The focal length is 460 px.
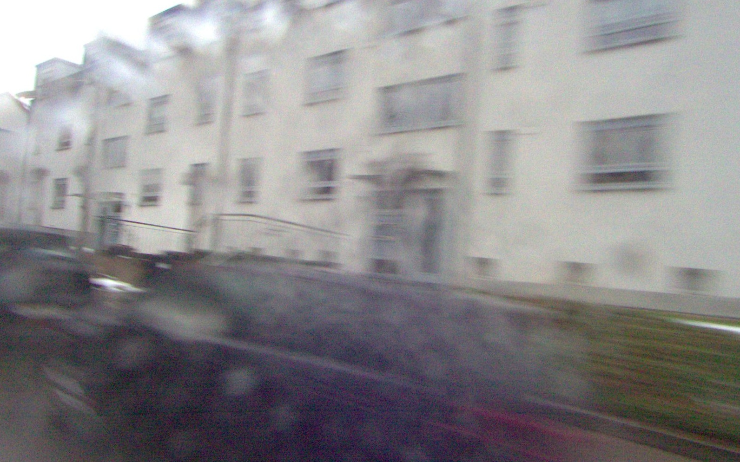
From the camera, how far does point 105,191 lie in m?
19.4

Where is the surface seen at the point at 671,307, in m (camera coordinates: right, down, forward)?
(5.49, 1.36, 8.55)

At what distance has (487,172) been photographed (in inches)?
417

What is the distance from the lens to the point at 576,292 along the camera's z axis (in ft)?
30.8

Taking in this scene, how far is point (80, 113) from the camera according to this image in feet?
69.2

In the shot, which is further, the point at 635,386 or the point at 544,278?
the point at 544,278

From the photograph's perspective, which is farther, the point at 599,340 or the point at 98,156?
the point at 98,156

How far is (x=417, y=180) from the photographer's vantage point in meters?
6.33

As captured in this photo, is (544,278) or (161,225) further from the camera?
(161,225)

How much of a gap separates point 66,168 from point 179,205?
30.2 ft

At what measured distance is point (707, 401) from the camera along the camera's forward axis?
4.34 meters

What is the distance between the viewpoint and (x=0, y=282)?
4757 millimetres

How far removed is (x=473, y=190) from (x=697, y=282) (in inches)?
179

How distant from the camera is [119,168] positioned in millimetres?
18941

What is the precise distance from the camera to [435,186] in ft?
37.0

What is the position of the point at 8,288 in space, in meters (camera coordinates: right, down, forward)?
(-3.97, 0.60, 4.83)

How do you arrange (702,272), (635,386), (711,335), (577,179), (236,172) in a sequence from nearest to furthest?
(635,386)
(711,335)
(702,272)
(577,179)
(236,172)

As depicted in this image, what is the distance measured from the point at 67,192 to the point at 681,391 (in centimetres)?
2404

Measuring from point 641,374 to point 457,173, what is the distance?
6.87 metres

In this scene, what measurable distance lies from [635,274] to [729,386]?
4.74m

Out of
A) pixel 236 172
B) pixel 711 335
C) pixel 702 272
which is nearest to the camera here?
pixel 711 335

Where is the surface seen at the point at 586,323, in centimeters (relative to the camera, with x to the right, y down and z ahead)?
(259, 107, 557)

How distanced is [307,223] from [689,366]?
9.98m
